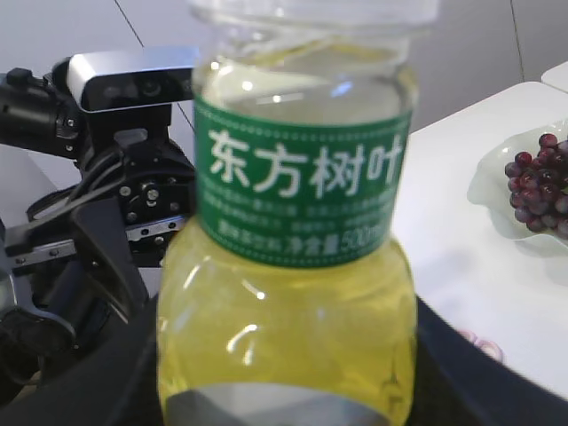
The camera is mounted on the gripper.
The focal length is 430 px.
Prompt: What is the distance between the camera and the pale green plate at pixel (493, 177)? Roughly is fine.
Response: 54 cm

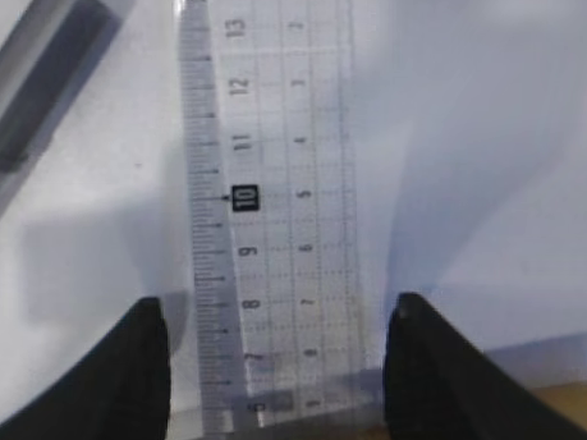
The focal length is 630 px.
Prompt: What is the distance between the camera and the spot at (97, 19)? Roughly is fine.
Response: 10 cm

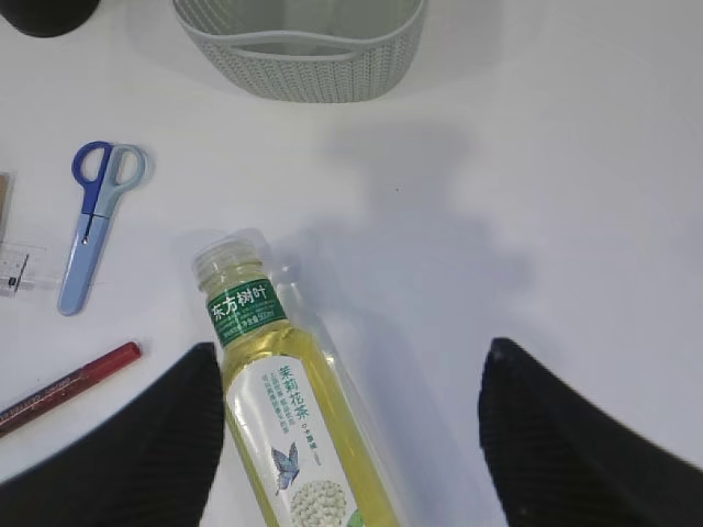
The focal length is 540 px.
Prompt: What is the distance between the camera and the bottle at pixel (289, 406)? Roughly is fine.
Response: 28 cm

